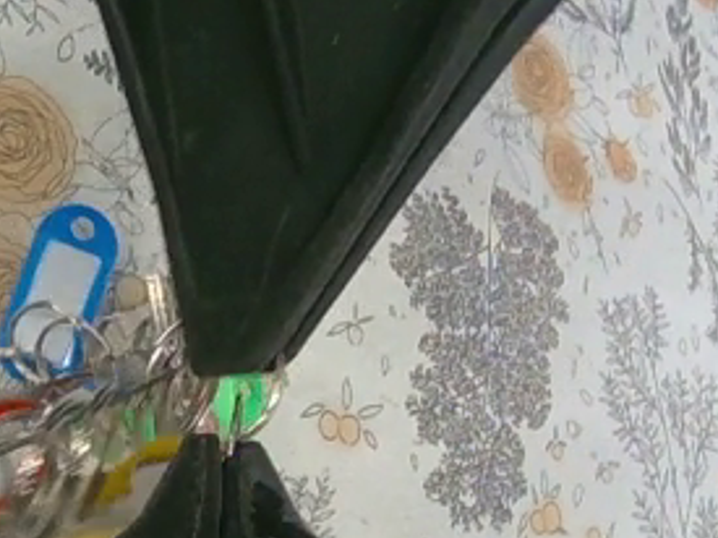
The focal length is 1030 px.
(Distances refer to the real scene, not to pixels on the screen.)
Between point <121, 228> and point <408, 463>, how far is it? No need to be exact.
About 121mm.
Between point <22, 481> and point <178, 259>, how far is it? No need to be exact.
About 101mm.
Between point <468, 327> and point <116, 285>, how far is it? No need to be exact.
About 138mm.
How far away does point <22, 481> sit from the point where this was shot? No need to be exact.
Looks like 224mm.
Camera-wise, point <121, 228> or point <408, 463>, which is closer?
Point <121, 228>, by the look of it.
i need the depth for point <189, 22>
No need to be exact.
147mm from the camera.
